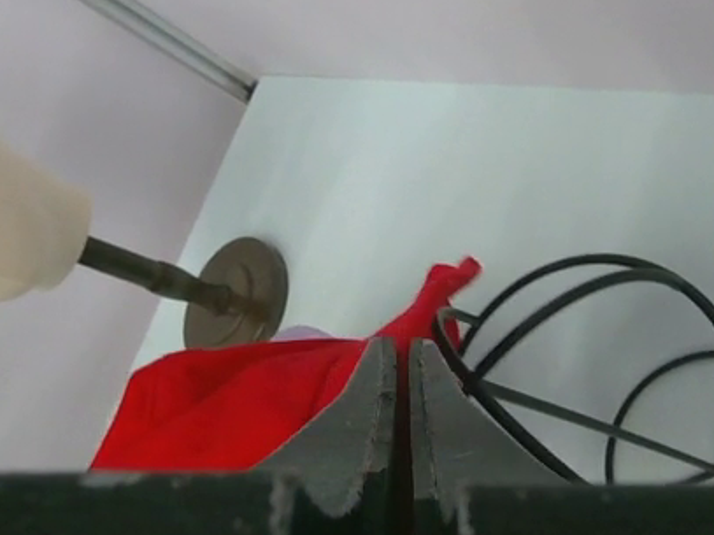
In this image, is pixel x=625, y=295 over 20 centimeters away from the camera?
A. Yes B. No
A. Yes
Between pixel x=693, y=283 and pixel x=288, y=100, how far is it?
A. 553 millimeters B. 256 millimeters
A. 553 millimeters
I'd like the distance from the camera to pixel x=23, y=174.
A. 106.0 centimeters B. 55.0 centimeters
B. 55.0 centimeters
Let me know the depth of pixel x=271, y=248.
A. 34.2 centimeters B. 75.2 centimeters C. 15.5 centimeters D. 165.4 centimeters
B. 75.2 centimeters
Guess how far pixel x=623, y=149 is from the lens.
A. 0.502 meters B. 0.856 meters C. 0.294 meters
A. 0.502 meters
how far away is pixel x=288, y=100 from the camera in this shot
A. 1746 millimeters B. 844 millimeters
B. 844 millimeters
